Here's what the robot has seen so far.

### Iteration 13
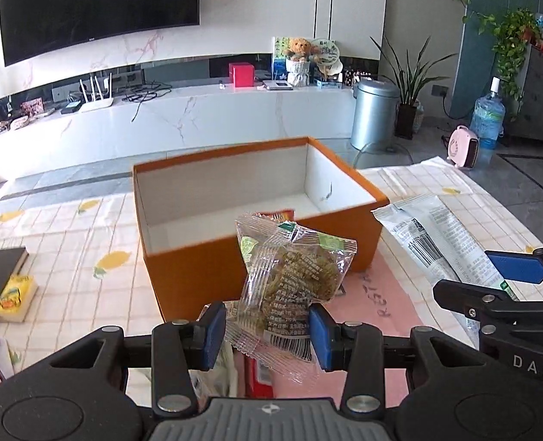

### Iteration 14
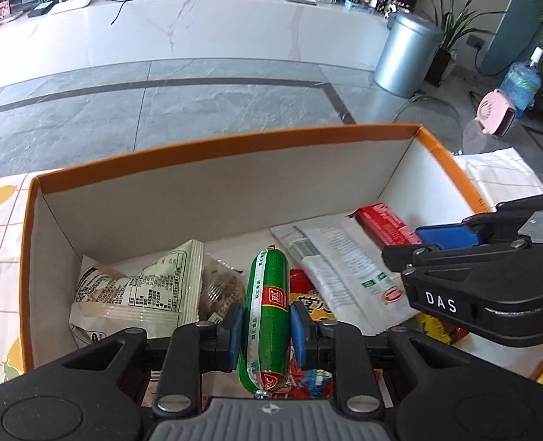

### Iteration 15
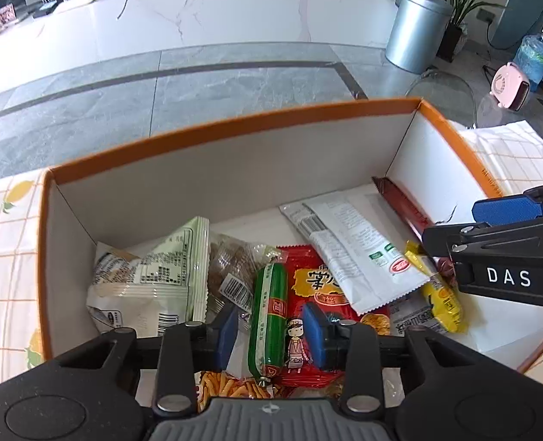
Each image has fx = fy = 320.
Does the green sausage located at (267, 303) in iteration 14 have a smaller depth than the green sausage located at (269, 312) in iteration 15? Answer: Yes
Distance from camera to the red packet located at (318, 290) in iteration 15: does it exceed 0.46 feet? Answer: Yes
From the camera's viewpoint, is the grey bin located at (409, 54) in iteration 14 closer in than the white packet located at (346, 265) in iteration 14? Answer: No
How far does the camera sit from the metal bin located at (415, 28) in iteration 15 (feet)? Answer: 3.7 feet
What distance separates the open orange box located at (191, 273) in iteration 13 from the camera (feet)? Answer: 1.0 feet
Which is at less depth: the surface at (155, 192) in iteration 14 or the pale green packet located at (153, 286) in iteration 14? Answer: The pale green packet located at (153, 286) in iteration 14
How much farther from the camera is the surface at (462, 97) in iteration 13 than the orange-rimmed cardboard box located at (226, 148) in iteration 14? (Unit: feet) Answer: 6.5 feet
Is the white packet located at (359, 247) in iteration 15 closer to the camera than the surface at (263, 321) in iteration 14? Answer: No
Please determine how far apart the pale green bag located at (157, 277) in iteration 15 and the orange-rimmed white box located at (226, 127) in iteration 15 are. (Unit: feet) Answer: 0.3 feet
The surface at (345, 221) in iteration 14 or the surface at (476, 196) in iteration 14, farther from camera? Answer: The surface at (345, 221) in iteration 14
